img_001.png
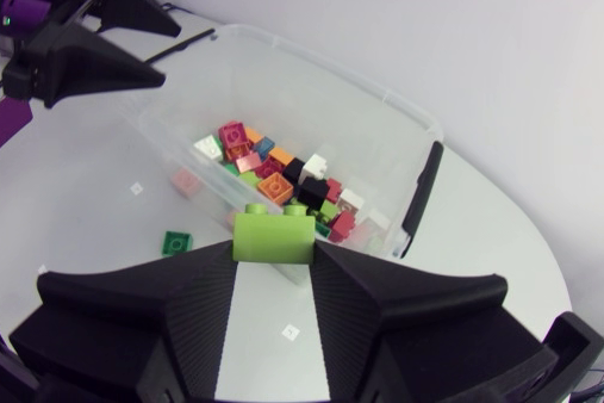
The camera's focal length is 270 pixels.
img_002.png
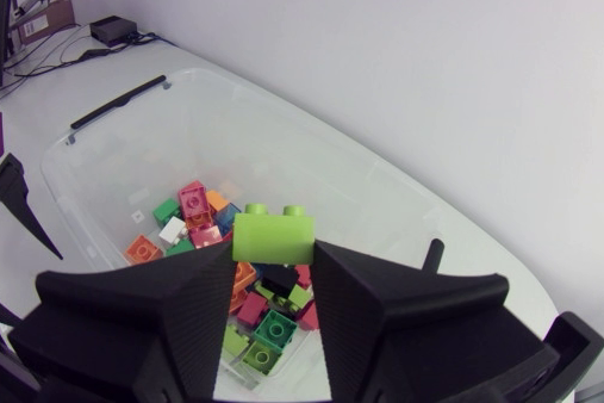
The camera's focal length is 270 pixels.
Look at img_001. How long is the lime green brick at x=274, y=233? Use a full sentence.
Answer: Based on the photo, the length of the lime green brick at x=274, y=233 is estimated at 31 mm.
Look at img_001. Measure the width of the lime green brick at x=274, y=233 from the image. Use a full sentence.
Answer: The lime green brick at x=274, y=233 is roughly 19 mm across.
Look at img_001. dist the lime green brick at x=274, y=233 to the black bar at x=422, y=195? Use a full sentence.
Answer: The actual distance between the lime green brick at x=274, y=233 and the black bar at x=422, y=195 is close to 126 mm.
